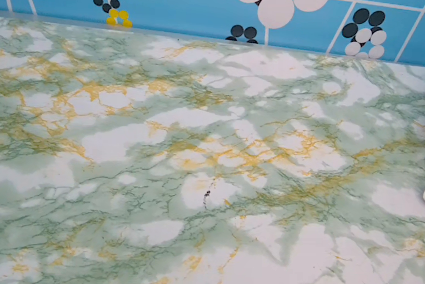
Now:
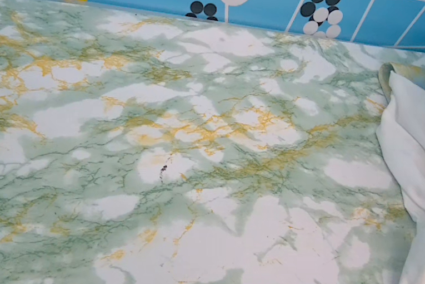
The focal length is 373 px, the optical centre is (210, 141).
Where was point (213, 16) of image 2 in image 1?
[253, 39]
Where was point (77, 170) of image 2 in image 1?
[123, 195]
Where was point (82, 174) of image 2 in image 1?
[128, 198]
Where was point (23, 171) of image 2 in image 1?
[73, 195]
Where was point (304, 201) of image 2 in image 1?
[352, 230]
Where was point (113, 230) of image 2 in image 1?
[158, 256]
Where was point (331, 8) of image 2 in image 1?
[374, 28]
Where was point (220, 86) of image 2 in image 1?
[262, 110]
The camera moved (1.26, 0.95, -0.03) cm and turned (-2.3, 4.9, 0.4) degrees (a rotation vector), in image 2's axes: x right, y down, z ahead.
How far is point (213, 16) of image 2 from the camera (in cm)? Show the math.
Same point in image 1: (253, 39)
Lens distortion: small, but non-square pixels can throw off triangulation
Depth by eye ≈ 59.4 cm
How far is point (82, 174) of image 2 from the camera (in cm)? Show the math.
Same point in image 1: (128, 198)
Lens distortion: small
Without the rotation = (128, 198) rotated by (2.3, -4.9, -0.4) degrees = (95, 185)
Parallax in x = 95 − 82 = 13 px
Pixels from centre = 95 − 210 = -115 px
Depth = (focal length × move right − pixels from centre × move ahead) ÷ parallax = (373 × 1.26 − (-115) × (-0.03)) ÷ 13 = (469.98 − 3.45) ÷ 13 = 466.53 ÷ 13 = 35.9 cm
